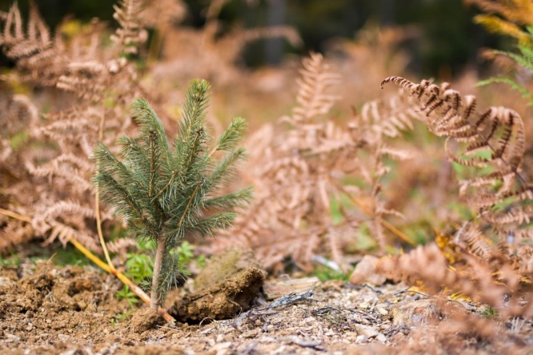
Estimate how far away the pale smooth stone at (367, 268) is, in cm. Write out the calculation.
Endpoints: (349, 277), (386, 277)
Physical size ~ 4.3 cm
Apparent size = 386 - 349 = 37 px
Focal length ~ 1710 px
Distance = focal length * physical size / apparent size = 1710 * 4.3 / 37 = 198.7 cm
